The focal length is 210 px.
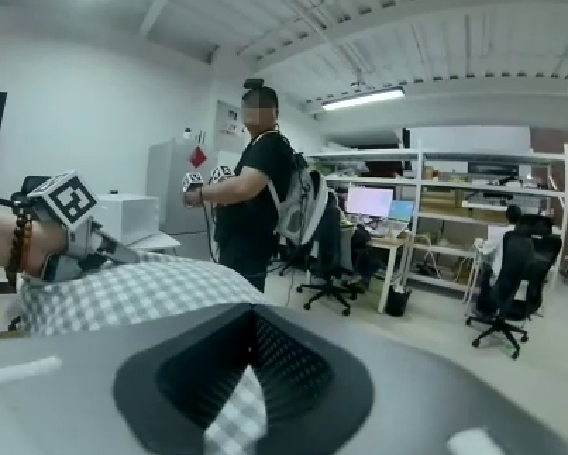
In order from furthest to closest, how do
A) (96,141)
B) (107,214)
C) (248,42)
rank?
(248,42)
(96,141)
(107,214)

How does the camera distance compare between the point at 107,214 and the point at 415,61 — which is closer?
the point at 107,214

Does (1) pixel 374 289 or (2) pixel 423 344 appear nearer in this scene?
(2) pixel 423 344

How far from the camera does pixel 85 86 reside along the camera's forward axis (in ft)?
3.84

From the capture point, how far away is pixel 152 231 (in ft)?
3.73

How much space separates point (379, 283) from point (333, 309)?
712 mm

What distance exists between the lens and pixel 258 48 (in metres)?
2.05

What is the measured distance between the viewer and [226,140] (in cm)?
224.1

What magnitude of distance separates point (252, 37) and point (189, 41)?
77.6 cm

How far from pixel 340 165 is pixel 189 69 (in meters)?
2.81

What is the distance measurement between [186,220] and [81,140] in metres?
1.23

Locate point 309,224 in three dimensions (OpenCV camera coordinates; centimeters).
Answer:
(11.2, -1.1, 94.8)

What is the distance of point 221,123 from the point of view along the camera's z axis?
216.2 cm

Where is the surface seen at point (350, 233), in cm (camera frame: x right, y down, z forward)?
(57.2, 5.4, 184.6)

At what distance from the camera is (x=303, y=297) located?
2108 millimetres

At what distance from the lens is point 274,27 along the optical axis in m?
1.71

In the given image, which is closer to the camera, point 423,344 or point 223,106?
point 423,344

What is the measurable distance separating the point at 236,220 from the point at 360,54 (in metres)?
2.56

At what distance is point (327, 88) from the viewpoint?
2.89 m

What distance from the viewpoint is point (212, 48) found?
6.497 feet

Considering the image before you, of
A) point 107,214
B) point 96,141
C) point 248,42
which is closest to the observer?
point 107,214

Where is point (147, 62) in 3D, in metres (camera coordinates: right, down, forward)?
(-1.356, -1.651, 1.511)

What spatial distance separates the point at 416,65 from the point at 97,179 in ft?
12.36
